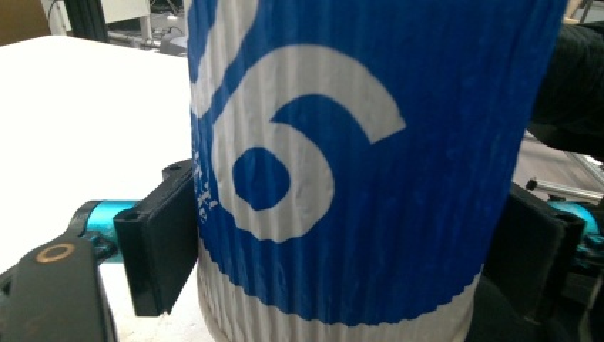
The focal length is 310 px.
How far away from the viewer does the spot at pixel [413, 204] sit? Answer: 5.3 cm.
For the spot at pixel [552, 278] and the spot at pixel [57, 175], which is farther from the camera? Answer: The spot at pixel [57, 175].
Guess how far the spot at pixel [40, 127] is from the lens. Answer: 27.4 cm.
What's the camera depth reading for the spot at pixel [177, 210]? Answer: 7.6 cm.
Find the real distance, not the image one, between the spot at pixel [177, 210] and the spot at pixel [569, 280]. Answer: 8.8 cm.
